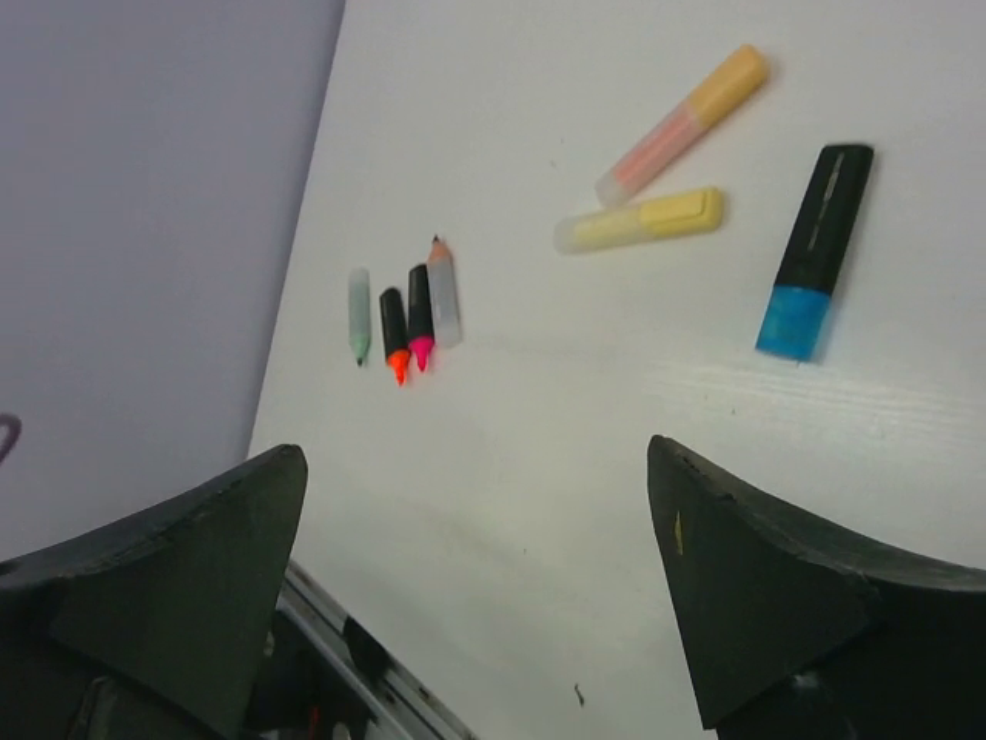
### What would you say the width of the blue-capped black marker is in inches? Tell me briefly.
It measures about 1.0 inches.

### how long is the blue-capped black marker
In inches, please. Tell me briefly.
It measures roughly 4.0 inches.

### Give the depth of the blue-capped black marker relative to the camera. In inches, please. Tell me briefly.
Roughly 11.1 inches.

